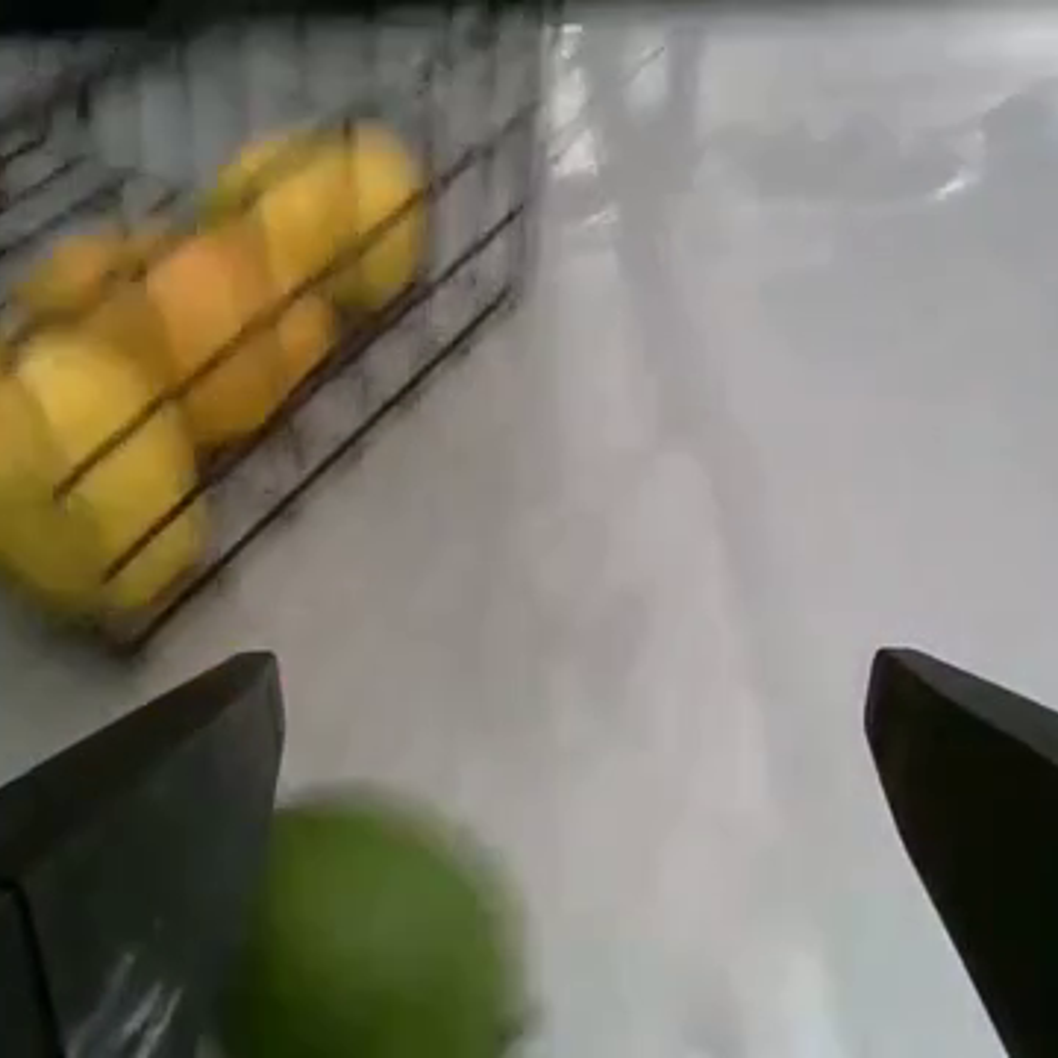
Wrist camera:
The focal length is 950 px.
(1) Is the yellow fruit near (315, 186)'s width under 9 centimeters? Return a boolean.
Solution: True
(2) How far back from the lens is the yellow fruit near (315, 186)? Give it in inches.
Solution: 9.9 inches.
